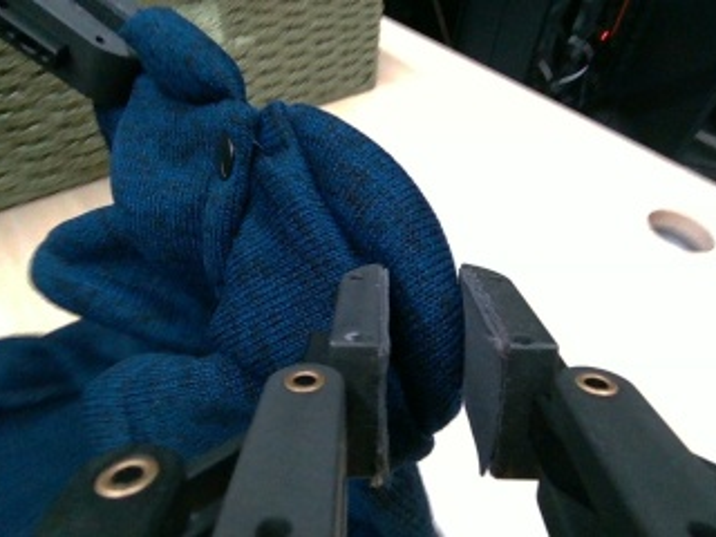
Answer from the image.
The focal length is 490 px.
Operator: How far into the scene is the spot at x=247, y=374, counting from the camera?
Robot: 10.4 cm
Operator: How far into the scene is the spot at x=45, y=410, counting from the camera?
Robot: 21.1 cm
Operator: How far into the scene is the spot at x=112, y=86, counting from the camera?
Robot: 15.4 cm
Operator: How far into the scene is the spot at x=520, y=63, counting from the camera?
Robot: 141.2 cm
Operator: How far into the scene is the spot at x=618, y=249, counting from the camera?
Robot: 32.2 cm
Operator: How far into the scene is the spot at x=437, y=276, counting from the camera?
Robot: 9.7 cm
